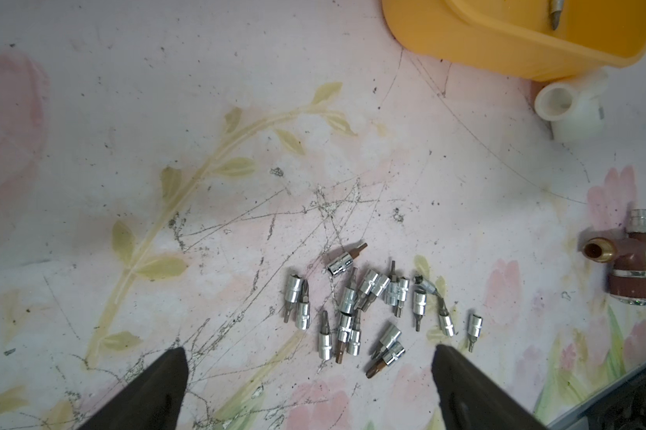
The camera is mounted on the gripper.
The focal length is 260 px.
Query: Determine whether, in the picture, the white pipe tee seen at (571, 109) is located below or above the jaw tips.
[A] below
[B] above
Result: [B]
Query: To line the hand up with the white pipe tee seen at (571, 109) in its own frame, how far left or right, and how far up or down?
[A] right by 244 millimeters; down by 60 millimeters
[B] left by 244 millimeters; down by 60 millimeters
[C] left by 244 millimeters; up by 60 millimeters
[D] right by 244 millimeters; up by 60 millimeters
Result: [D]
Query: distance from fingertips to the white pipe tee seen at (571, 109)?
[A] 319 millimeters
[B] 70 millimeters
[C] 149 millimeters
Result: [A]
